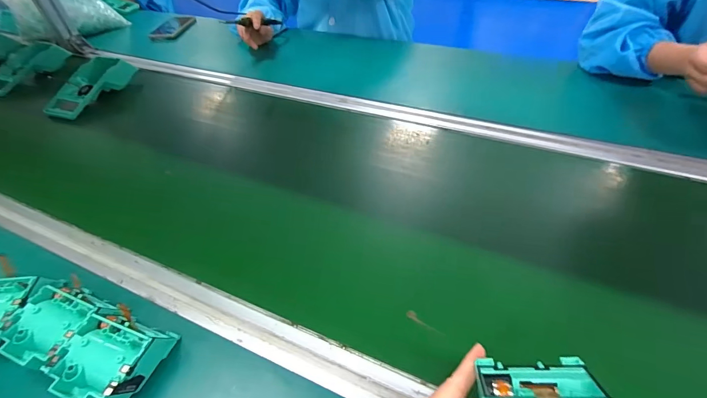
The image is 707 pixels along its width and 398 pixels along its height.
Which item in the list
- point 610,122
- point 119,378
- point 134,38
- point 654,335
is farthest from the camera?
point 134,38

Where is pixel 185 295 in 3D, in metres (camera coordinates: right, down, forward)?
(-0.186, 0.107, 0.392)

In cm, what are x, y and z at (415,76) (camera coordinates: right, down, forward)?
(20.5, -40.2, 114.0)

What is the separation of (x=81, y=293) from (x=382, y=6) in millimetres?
905

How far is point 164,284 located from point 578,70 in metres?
0.865

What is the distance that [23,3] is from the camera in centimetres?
87.5

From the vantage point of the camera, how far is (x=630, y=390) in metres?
0.642

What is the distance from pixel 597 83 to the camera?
729 millimetres

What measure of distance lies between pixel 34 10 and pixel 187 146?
471 millimetres

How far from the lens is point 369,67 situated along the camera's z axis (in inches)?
43.01

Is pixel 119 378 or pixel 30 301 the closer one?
pixel 119 378

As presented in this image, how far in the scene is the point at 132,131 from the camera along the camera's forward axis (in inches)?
37.40

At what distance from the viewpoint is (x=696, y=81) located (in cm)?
52.3

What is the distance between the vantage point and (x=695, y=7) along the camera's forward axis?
0.601 metres

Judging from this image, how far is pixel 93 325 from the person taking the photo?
34.2cm

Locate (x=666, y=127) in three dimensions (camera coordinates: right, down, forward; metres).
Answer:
(0.596, -0.136, 0.660)

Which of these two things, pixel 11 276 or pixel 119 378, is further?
pixel 11 276

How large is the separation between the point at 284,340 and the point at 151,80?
795 mm

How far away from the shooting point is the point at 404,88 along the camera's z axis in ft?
3.764

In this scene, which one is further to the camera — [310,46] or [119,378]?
[310,46]

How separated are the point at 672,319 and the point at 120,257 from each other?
0.876 metres

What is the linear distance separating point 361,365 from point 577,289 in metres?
0.626

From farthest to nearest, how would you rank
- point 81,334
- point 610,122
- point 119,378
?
point 610,122 → point 81,334 → point 119,378
